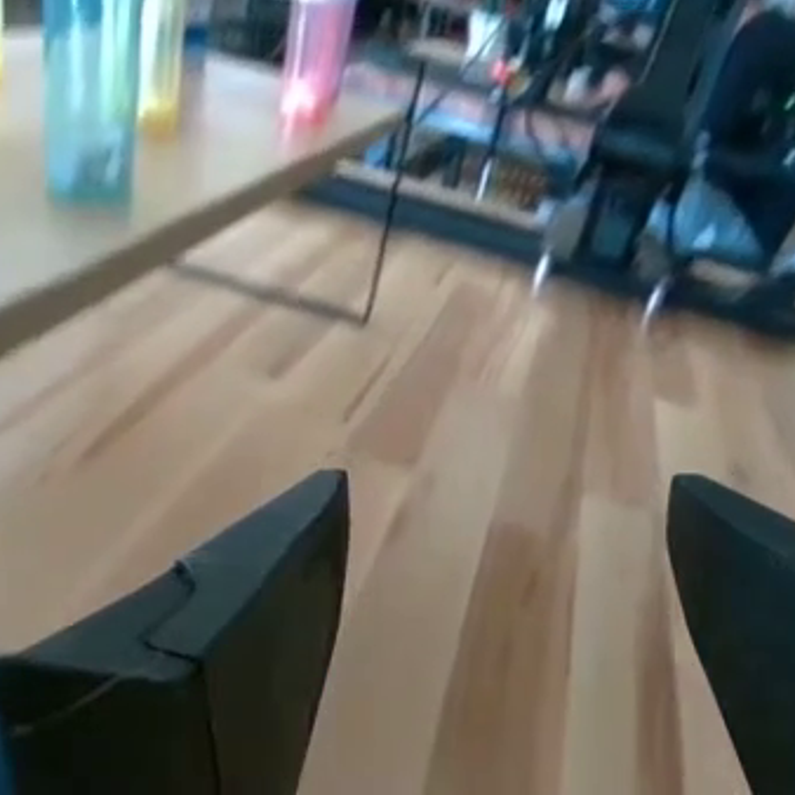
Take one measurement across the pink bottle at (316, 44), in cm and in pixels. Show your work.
Physical size ≈ 2.7 cm
Opposite edges: (287, 42), (346, 47)
Apparent size = √((346 − 287)² + (47 − 42)²) = 59 px
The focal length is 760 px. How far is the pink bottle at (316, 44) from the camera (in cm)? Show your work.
Distance from the camera = focal length × physical size ÷ apparent size = 760 × 2.7 ÷ 59 = 34.8 cm
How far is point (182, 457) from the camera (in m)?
0.356
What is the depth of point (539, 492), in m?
0.398
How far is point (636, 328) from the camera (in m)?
0.643
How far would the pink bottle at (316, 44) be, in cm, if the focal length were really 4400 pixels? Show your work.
Distance from the camera = focal length × physical size ÷ apparent size = 4400 × 2.7 ÷ 59 = 201.4 cm
